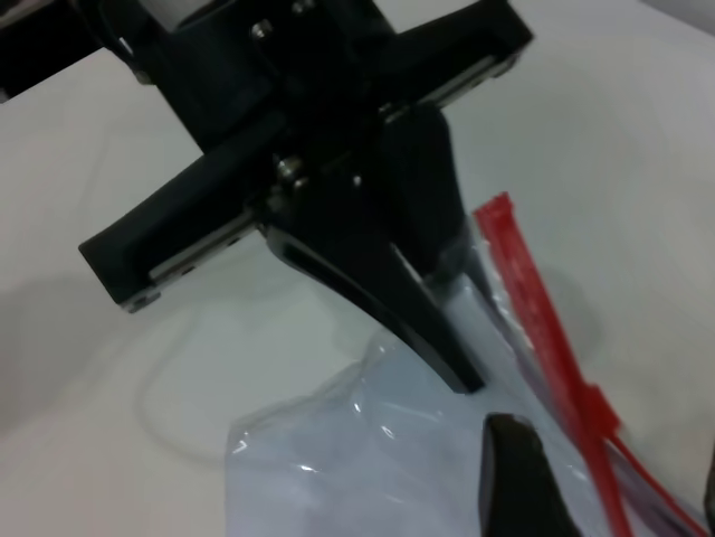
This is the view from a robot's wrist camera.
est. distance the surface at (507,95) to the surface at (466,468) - 0.238 metres
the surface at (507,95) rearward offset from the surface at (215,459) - 0.089 metres
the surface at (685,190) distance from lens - 0.336 metres
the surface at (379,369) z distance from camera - 0.322 metres
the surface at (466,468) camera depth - 0.280 metres
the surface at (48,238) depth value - 0.482 metres
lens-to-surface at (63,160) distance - 0.538 metres
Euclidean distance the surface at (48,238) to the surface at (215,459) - 0.242 metres
